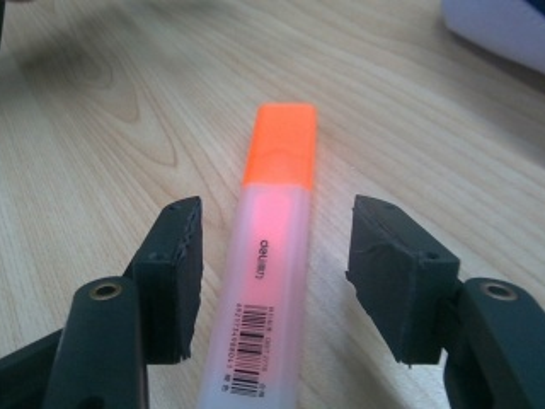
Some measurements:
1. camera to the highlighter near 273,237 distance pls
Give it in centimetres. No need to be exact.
11 centimeters
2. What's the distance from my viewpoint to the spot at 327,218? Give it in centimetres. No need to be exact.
13 centimeters
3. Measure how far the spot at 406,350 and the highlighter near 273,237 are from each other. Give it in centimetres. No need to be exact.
5 centimeters
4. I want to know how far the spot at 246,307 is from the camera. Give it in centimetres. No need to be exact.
10 centimeters
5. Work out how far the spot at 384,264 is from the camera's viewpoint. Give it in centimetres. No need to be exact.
8 centimeters
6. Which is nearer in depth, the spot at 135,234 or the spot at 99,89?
The spot at 135,234
